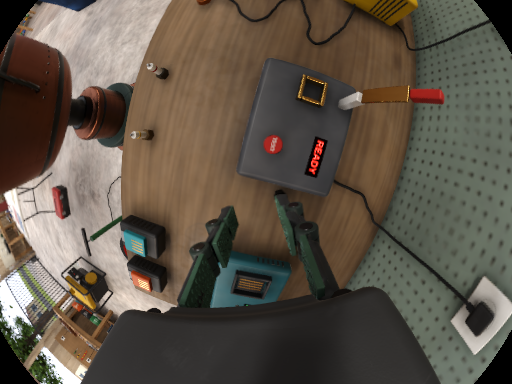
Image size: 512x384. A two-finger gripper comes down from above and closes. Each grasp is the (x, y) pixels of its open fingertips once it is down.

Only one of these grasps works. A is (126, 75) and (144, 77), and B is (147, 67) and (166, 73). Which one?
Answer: B

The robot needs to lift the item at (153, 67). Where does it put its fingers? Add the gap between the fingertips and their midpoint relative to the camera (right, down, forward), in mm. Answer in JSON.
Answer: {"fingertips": [[145, 80], [168, 59]], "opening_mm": 59, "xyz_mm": [-185, -227, 234]}

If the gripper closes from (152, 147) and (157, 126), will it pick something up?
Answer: No

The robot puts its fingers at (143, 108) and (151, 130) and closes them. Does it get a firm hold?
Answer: No

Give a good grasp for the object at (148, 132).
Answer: [[133, 146], [150, 123]]

